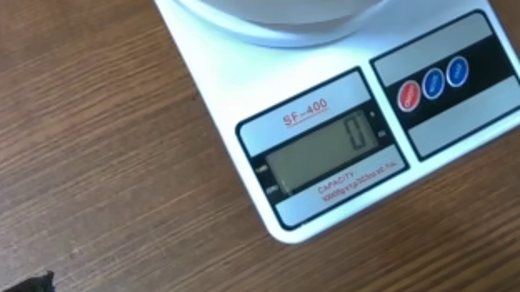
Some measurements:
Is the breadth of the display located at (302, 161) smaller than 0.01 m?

no

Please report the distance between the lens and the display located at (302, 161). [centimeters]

25 cm

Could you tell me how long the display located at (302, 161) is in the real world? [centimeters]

5 cm

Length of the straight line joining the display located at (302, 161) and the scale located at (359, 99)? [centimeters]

4 cm

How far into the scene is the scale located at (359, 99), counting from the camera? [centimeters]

26 cm

